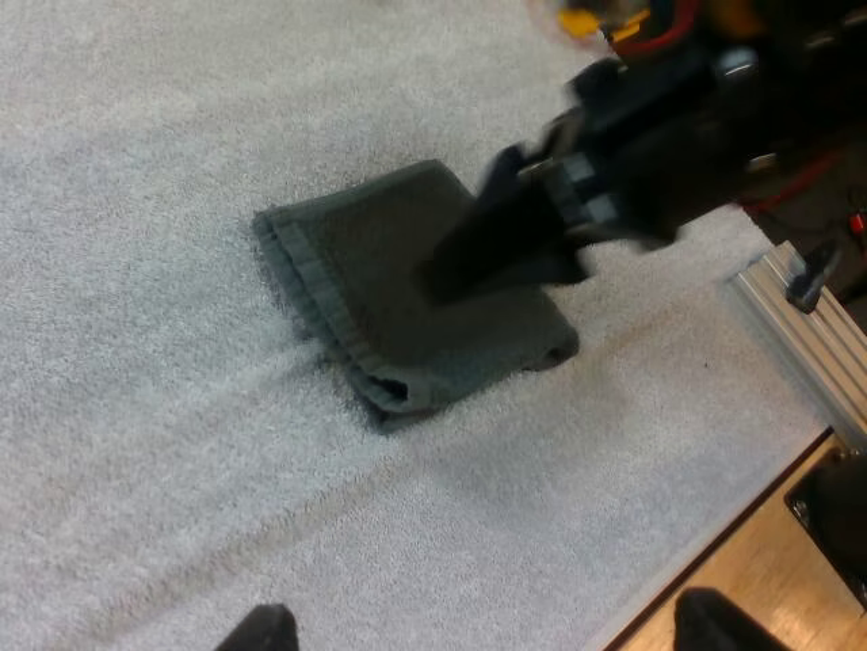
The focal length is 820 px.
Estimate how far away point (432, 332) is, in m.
0.459
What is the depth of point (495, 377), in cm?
46.7
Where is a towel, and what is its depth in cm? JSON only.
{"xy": [344, 251], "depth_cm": 45.3}
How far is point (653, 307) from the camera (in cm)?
55.9
